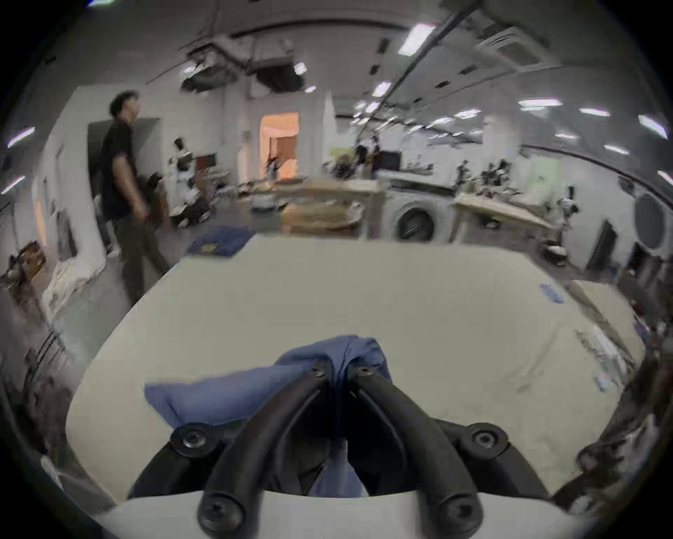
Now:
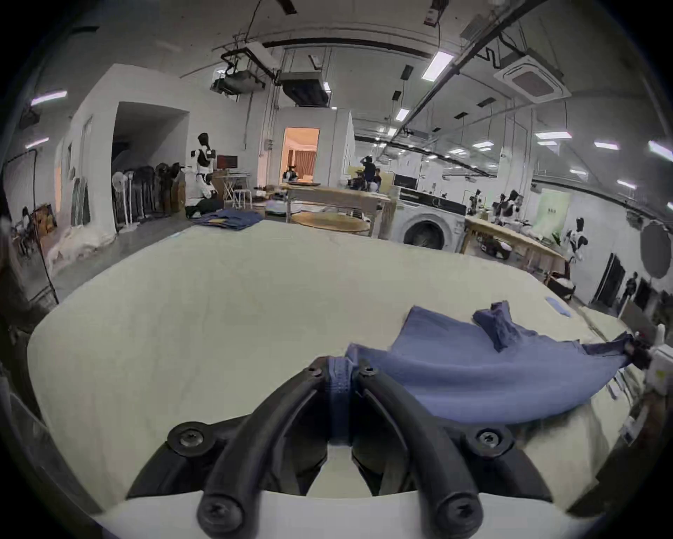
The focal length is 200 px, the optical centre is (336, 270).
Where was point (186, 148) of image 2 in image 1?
[162, 157]
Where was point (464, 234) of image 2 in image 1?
[455, 215]
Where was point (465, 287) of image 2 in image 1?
[461, 292]
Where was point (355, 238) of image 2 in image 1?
[348, 243]
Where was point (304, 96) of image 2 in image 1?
[279, 82]
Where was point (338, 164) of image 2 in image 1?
[320, 146]
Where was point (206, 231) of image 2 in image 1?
[201, 261]
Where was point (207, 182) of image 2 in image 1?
[189, 187]
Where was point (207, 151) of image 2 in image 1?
[185, 154]
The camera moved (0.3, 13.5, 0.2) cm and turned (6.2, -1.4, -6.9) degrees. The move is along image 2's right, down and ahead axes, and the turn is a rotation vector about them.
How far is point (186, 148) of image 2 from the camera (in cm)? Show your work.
In image 1: (162, 157)
Lens distortion: too large to triangulate
Depth ≈ 298.3 cm
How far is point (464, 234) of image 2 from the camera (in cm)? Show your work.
In image 1: (455, 215)
Lens distortion: too large to triangulate
Depth ≈ 146.8 cm
